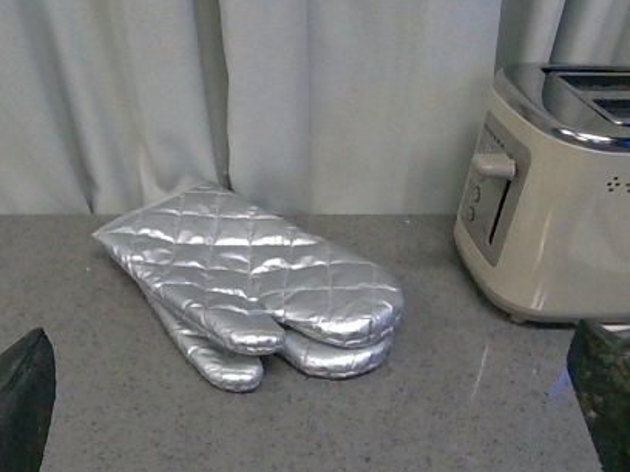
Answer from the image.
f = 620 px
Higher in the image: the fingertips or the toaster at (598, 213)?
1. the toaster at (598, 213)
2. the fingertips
1. the toaster at (598, 213)
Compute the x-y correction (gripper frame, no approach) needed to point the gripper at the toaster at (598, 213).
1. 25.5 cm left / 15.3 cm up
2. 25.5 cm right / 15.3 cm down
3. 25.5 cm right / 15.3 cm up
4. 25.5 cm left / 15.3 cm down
2. 25.5 cm right / 15.3 cm down
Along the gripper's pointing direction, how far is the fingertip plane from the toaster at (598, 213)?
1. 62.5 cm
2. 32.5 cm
2. 32.5 cm
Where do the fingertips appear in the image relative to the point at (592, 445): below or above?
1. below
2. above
2. above
